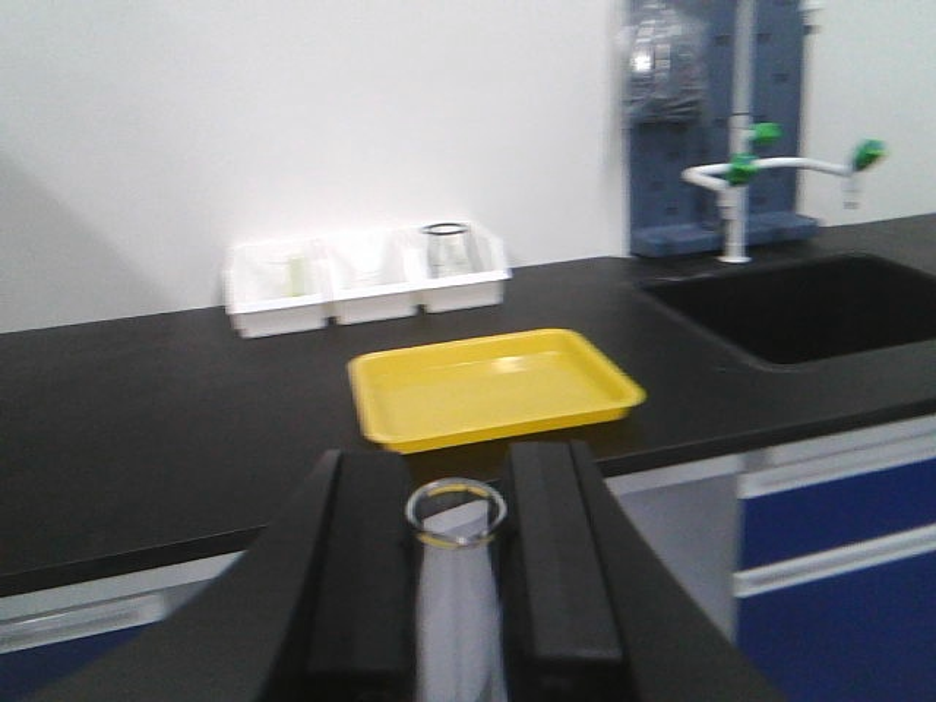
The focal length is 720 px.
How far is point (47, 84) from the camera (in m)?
1.20
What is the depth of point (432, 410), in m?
0.93
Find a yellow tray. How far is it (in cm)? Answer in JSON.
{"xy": [483, 388], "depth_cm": 98.0}
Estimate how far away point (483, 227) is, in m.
1.38
